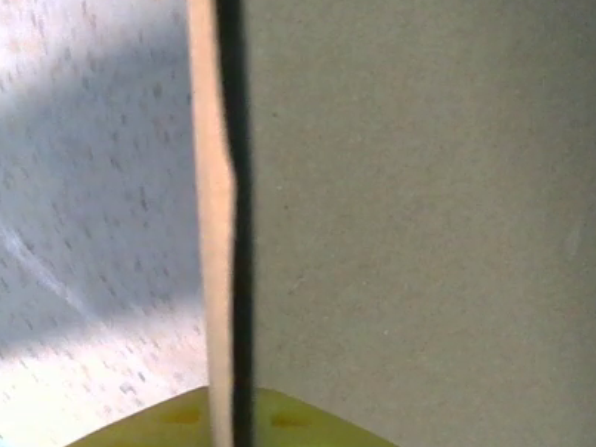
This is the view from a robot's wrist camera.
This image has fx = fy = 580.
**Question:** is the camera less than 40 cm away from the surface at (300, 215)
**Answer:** yes

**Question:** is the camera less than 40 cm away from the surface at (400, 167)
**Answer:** yes

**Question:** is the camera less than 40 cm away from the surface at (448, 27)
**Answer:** yes

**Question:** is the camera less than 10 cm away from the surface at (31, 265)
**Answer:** no

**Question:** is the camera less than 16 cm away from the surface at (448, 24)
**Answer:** no

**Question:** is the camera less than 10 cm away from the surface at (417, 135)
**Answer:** no

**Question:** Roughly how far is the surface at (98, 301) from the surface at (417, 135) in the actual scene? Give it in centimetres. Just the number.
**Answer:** 16.4

